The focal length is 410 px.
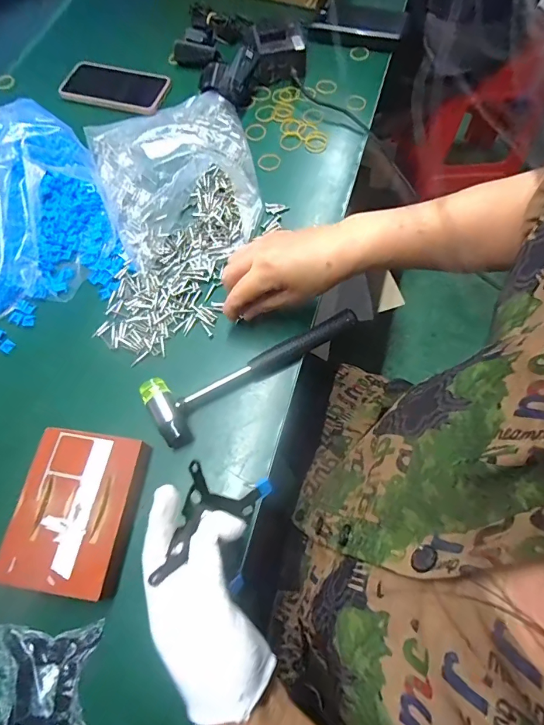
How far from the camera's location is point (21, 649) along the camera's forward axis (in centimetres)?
35.7

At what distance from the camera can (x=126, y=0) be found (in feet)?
2.978

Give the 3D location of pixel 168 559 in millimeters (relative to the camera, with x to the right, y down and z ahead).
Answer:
(-72, 138, 290)

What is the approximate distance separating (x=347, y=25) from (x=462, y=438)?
69.5 cm

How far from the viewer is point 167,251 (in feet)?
1.697

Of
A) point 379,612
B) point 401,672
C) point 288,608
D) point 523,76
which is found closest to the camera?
point 401,672

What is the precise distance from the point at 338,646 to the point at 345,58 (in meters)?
0.758

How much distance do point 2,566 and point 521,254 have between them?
0.524 m

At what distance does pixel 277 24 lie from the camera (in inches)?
24.63

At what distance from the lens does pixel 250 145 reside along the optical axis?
0.580 m

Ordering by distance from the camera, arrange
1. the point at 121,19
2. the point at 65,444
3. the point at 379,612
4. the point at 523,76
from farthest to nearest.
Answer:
the point at 523,76
the point at 121,19
the point at 65,444
the point at 379,612

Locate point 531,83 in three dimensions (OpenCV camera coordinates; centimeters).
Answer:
(65.1, -70.1, 104.0)

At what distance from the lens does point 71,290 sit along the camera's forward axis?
50.4 centimetres

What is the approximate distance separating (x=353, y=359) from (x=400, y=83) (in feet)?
2.480

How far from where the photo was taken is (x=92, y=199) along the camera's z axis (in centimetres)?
54.6

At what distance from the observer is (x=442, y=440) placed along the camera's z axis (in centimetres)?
27.5

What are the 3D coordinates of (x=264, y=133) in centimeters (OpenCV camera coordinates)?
(-1.0, -33.0, 59.4)

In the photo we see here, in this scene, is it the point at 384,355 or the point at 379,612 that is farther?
the point at 384,355

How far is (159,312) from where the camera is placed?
482mm

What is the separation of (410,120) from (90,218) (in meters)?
1.035

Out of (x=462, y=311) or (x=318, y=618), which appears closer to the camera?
(x=318, y=618)

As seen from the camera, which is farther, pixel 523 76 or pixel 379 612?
pixel 523 76

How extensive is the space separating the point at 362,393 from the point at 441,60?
91.3 centimetres
